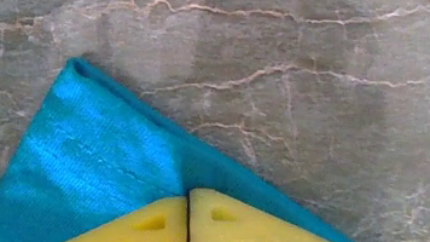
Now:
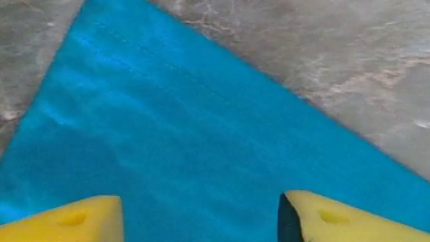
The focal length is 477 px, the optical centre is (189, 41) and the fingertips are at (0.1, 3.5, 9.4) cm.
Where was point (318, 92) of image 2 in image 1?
[411, 241]
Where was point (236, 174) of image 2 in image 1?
out of view
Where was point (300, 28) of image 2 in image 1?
[390, 146]
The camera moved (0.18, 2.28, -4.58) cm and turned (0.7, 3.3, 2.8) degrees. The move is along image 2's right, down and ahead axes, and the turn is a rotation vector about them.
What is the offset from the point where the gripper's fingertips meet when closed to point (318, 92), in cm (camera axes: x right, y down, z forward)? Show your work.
Match in image 1: (411, 241)
Lens distortion: small
Without the rotation = (411, 241) rotated by (-0.7, -3.3, -2.8) degrees = (389, 233)
Disparity in y = 233 − 92 = 141 px
Pixels from centre = 233 − 41 = 192 px
Depth = (focal length × move down − pixels from centre × move ahead) ÷ disparity = (477 × 2.28 − 192 × (-4.58)) ÷ 141 = (1087.56 − (-879.36)) ÷ 141 = 1966.92 ÷ 141 = 13.9 cm
Right of the camera = (x − centre x) × depth ÷ focal length = (318 − 189) × 13.9 ÷ 477 = 3.8 cm
Down from the camera = (y − centre y) × depth ÷ focal length = (92 − 41) × 13.9 ÷ 477 = 1.5 cm
Offset = (right, down, depth) − fingertips = (3.8, 1.5, 13.9) − (0.1, 3.5, 9.4) = (3.7, -2.0, 4.5) cm
Would the fingertips close on that exact spot? no
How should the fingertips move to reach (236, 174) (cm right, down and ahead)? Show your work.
Match in image 1: out of view, so can't triangulate
Estimated depth ≈ 14.2 cm
Right of the camera = (x − centre x) × depth ÷ focal length = (236 − 189) × 14.2 ÷ 477 = 1.4 cm
Down from the camera = (y − centre y) × depth ÷ focal length = (174 − 41) × 14.2 ÷ 477 = 4.0 cm
Offset = (right, down, depth) − fingertips = (1.4, 4.0, 14.2) − (0.1, 3.5, 9.4) = (1.3, 0.5, 4.8) cm
Would the fingertips close on that exact spot? no
